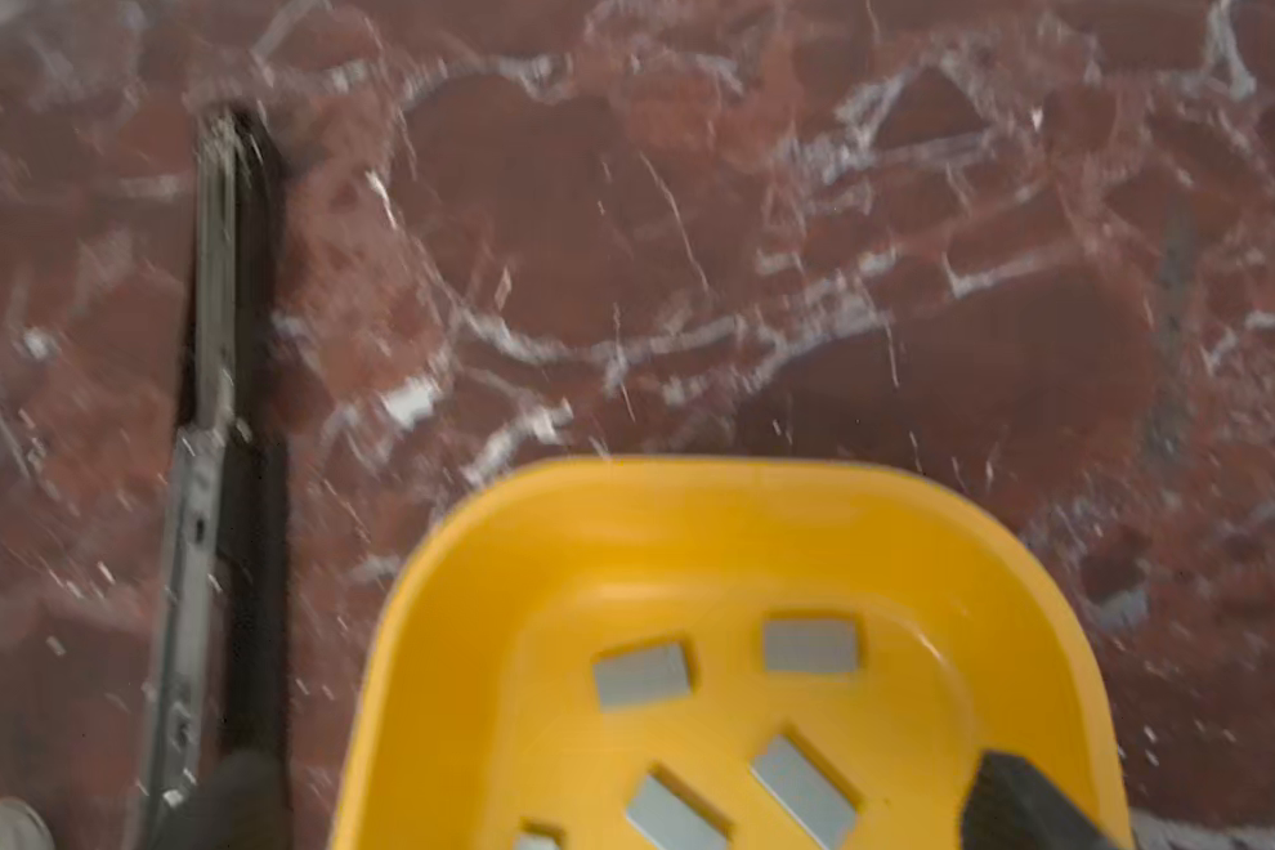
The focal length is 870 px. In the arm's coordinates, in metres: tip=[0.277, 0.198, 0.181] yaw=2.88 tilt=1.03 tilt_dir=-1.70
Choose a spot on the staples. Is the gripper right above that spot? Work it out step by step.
Staples: pixel (802, 791)
Spot straight below the gripper: (745, 836)
Gap right in the image ~ 0.016 m
Gap up in the image ~ 0.009 m
Image right, in the arm's axes = (cos(yaw), sin(yaw)) = (cos(2.88), sin(2.88)) = (-0.966, 0.259)
Image up, in the arm's axes = (-sin(yaw), cos(yaw)) = (-0.259, -0.966)
Move = gap right * image right + gap up * image up = 0.016 * (-0.966, 0.259) + 0.009 * (-0.259, -0.966) = (-0.018, -0.005) m
New position = tip + move = (0.277, 0.198) + (-0.018, -0.005) = (0.259, 0.193) m
Distance to move = sqrt((-0.018)**2 + (-0.005)**2) = 0.019 m
Lined up (within 0.02 m)? 0.019 < 0.02, so yes
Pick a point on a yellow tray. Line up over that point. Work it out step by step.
Yellow tray: pixel (426, 589)
Spot straight below the gripper: (745, 836)
Gap right in the image ~ -0.069 m
Gap up in the image ~ 0.050 m
Image right, in the arm's axes = (cos(yaw), sin(yaw)) = (cos(2.88), sin(2.88)) = (-0.966, 0.259)
Image up, in the arm's axes = (-sin(yaw), cos(yaw)) = (-0.259, -0.966)
Move = gap right * image right + gap up * image up = -0.069 * (-0.966, 0.259) + 0.050 * (-0.259, -0.966) = (0.054, -0.066) m
New position = tip + move = (0.277, 0.198) + (0.054, -0.066) = (0.331, 0.132) m
Distance to move = sqrt(0.054**2 + (-0.066)**2) = 0.085 m
Lined up to begin with (within 0.02 m)? 0.085 >= 0.02, so no
